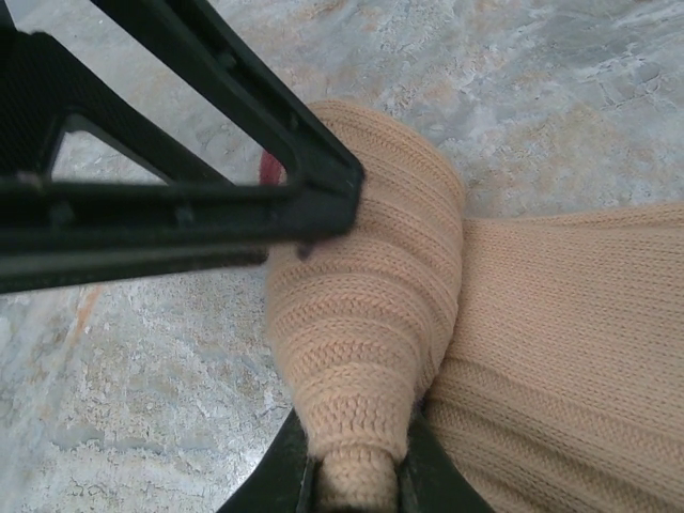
**For this image, is the camera closer to point (71, 402) or not, when compared with point (516, 271)? Write 1 for yes and 0 for no.**
0

**For this image, is the camera closer to point (395, 58) or not, when compared with point (535, 382)? Write 1 for yes and 0 for no.**
0

**Point (376, 222): less than 7 cm from camera? Write 1 for yes and 0 for no.**
0

**Give me the depth of point (572, 481). Roughly is fine.**
About 9 cm

**Work out how far point (414, 270) is from the camera's viewpoint. Roughly is fine.**
About 9 cm

**Between point (535, 382) and point (376, 222), what's the distance? Roughly is fine.**
About 5 cm

